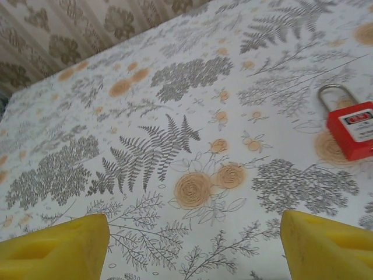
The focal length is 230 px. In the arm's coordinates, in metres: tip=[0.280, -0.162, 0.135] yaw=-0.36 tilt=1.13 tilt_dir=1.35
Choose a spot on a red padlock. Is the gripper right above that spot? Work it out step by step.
Red padlock: pixel (352, 129)
Spot straight below the gripper: (235, 268)
Offset right in the image ≈ 0.120 m
Offset up in the image ≈ 0.099 m
Image right, in the arm's axes = (cos(yaw), sin(yaw)) = (cos(-0.36), sin(-0.36)) = (0.936, -0.352)
Image up, in the arm's axes = (-sin(yaw), cos(yaw)) = (0.352, 0.936)
Move = offset right × image right + offset up × image up = 0.120 × (0.936, -0.352) + 0.099 × (0.352, 0.936) = (0.147, 0.050) m
Target = tip + move = (0.280, -0.162) + (0.147, 0.050) = (0.427, -0.112) m
Length of the move = √(0.147² + 0.050²) = 0.155 m
Lined up (within 0.02 m)? 0.155 ≥ 0.02, so no
